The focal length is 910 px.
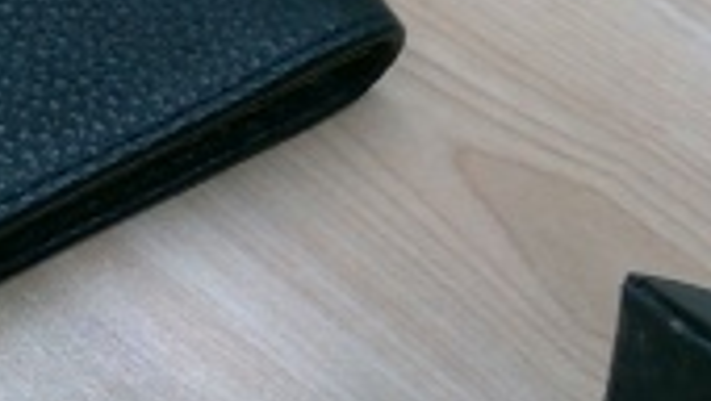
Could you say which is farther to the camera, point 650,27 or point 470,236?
point 650,27

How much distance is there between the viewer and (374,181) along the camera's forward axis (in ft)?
0.466

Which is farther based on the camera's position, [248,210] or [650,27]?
[650,27]

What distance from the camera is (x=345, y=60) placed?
0.135 metres

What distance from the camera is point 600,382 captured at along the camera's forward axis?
5.45 inches

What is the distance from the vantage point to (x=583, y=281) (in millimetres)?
145

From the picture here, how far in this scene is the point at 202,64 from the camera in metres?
0.123

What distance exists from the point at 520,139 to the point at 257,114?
4.5 centimetres

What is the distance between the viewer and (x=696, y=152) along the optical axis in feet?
0.537

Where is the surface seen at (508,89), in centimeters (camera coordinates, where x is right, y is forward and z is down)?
(2.4, 15.8, -1.8)

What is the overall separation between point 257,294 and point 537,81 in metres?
0.063

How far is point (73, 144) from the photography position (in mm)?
113

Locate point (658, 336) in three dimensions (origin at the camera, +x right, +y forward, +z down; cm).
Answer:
(2.8, 9.0, 1.3)

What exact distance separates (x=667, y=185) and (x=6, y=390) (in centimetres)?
10.9

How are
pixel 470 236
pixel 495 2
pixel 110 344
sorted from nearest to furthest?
pixel 110 344 → pixel 470 236 → pixel 495 2

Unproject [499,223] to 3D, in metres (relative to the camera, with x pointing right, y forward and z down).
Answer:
(0.021, 0.145, 0.004)

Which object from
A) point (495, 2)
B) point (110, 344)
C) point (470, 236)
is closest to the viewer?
point (110, 344)

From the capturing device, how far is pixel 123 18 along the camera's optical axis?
0.123 m

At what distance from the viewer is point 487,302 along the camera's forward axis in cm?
13.9

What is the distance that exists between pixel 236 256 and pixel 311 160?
0.021 meters

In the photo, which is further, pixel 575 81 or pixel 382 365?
pixel 575 81

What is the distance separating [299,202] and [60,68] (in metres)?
0.040
